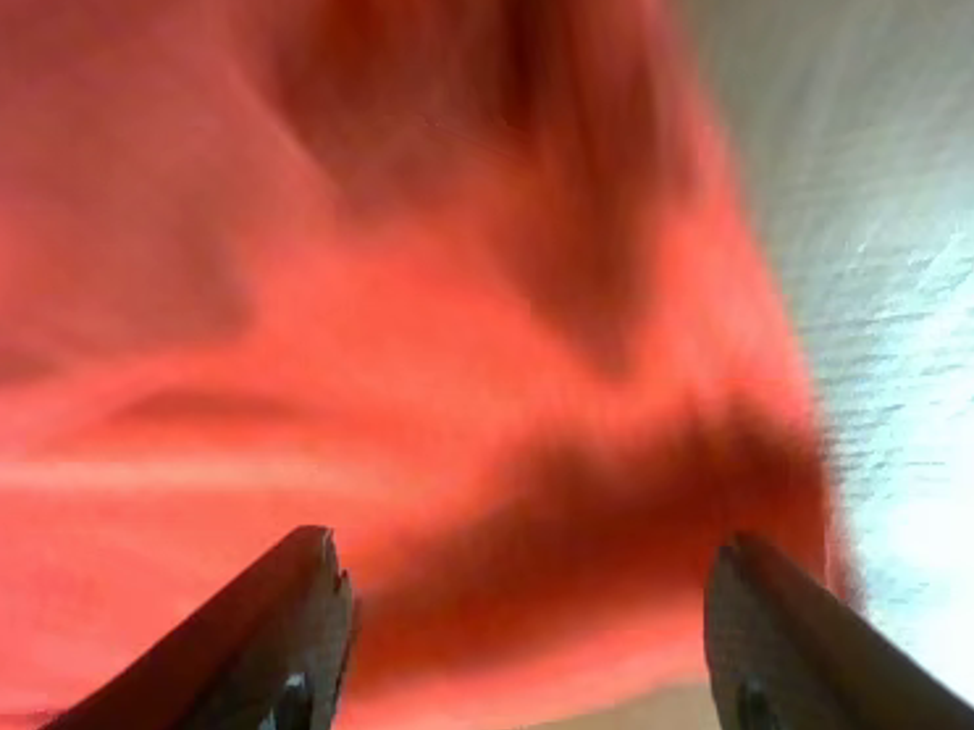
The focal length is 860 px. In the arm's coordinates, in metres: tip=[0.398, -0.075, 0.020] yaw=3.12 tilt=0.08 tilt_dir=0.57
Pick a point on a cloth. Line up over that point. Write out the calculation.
Cloth: pixel (224, 245)
Where the gripper would land: (537, 402)
Gap right in the picture ≈ -0.044 m
Gap up in the picture ≈ 0.023 m
Picture right, in the arm's axes = (cos(yaw), sin(yaw)) = (cos(3.12), sin(3.12)) = (-1.000, 0.022)
Picture up, in the arm's axes = (-sin(yaw), cos(yaw)) = (-0.022, -1.000)
Move = gap right · picture right + gap up · picture up = -0.044 · (-1.000, 0.022) + 0.023 · (-0.022, -1.000) = (0.043, -0.024) m
Goal = tip + move = (0.398, -0.075) + (0.043, -0.024) = (0.441, -0.099) m
Distance to move = √(0.043² + (-0.024)²) = 0.049 m
Lined up before the move (within 0.02 m)? 0.049 ≥ 0.02, so no
